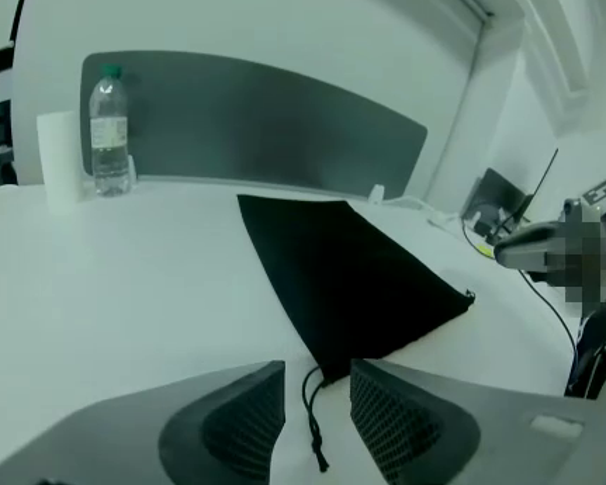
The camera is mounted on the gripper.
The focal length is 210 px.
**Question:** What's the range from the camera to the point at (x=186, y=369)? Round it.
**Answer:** ~0.12m

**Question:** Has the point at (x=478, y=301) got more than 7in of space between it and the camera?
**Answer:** Yes

